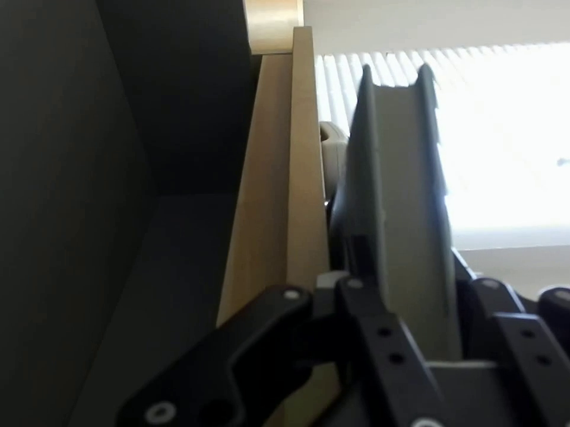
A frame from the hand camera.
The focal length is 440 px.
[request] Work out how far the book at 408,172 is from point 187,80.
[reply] Roughly 45.6 cm in a straight line.
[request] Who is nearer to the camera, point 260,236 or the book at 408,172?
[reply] I'd say the book at 408,172.
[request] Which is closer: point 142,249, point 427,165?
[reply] Point 427,165, I think.
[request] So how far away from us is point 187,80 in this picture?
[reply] That's 54.9 cm.
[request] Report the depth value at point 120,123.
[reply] Roughly 55.8 cm from the viewpoint.
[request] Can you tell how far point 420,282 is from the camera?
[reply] Roughly 13.8 cm.
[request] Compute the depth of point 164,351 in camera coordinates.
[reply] About 50.2 cm.
